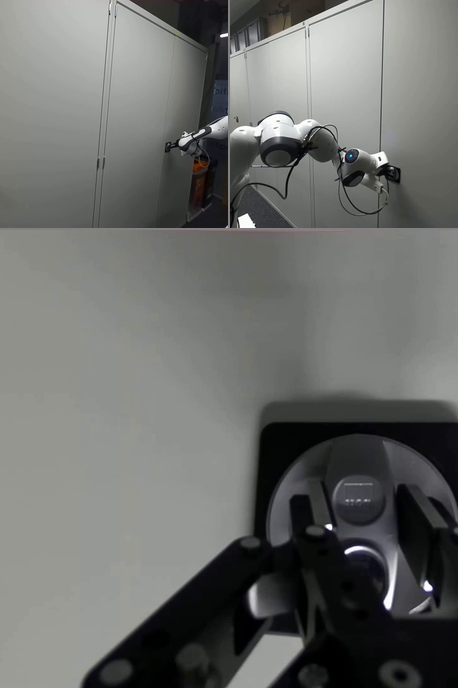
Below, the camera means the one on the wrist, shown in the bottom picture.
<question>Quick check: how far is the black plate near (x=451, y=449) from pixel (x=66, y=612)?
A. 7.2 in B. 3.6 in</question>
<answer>A. 7.2 in</answer>
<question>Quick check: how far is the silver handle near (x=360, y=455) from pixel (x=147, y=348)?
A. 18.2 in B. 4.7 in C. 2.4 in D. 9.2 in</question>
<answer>B. 4.7 in</answer>
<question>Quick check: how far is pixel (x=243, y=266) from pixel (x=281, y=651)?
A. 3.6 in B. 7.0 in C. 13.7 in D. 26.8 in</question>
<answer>B. 7.0 in</answer>
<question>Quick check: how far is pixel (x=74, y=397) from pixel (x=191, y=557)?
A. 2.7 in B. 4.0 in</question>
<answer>B. 4.0 in</answer>
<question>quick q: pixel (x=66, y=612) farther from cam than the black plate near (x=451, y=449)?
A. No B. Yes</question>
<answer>B. Yes</answer>
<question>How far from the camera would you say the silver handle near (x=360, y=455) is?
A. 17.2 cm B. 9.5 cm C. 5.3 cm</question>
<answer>A. 17.2 cm</answer>
